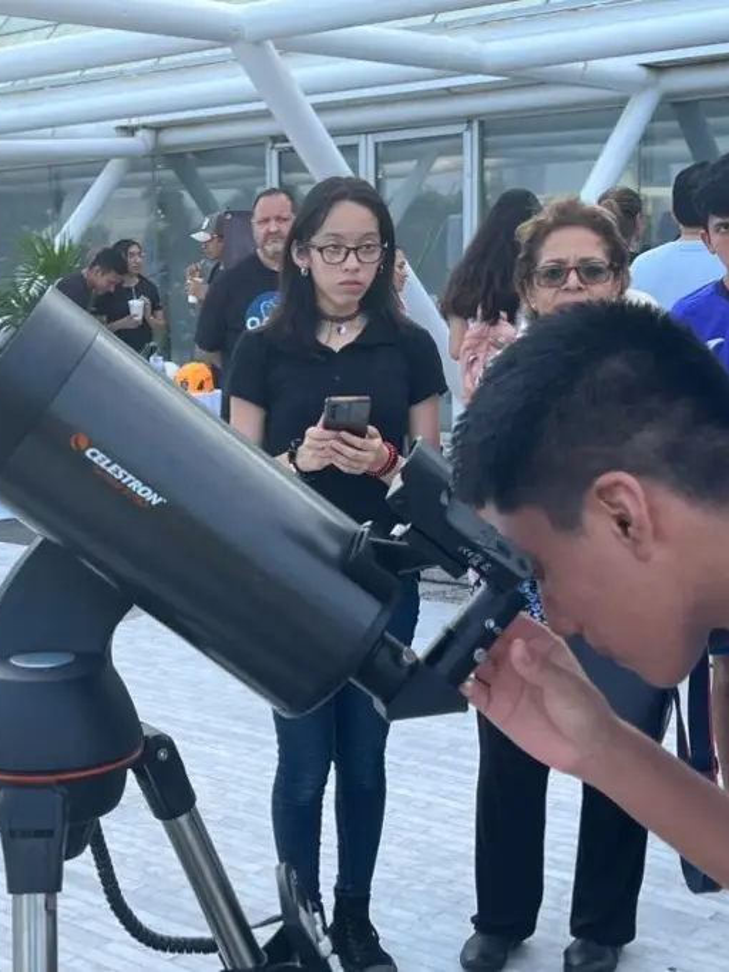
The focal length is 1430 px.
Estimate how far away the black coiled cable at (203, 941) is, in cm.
205.3
